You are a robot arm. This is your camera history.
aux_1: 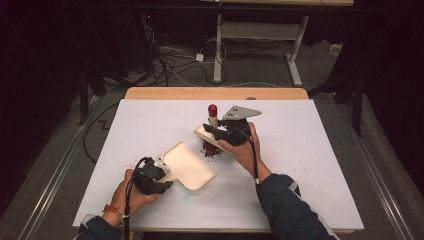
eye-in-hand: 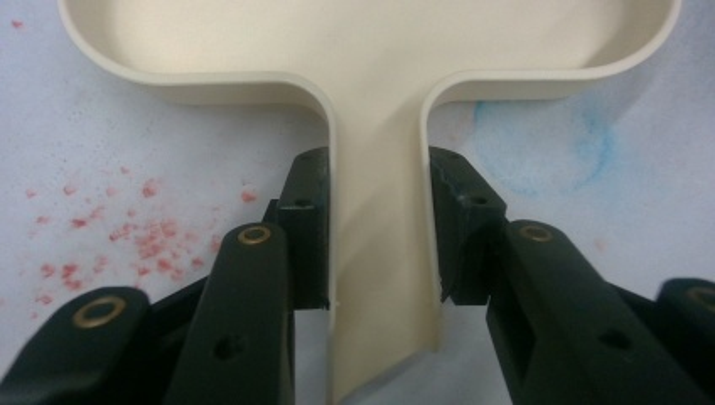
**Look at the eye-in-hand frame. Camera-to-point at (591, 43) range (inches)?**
4.3

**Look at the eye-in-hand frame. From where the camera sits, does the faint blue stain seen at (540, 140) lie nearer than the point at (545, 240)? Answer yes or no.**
no

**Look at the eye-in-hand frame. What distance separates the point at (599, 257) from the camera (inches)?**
4.6

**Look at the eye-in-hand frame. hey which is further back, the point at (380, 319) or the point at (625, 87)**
point at (625, 87)

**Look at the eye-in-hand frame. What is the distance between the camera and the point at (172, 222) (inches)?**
4.7

